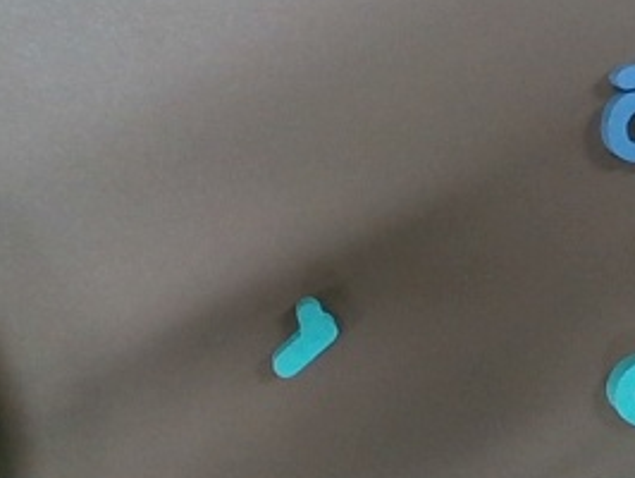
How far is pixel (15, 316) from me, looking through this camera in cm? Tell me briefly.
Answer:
Roughly 30.8 cm from the viewpoint.
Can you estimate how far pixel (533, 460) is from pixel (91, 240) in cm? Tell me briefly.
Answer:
About 17.3 cm apart.
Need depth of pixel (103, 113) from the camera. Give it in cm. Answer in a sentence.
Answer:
I'd estimate 29.5 cm.
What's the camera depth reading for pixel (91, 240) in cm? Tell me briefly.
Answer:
Roughly 30.5 cm from the viewpoint.
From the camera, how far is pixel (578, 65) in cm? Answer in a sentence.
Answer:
The depth is 30.5 cm.
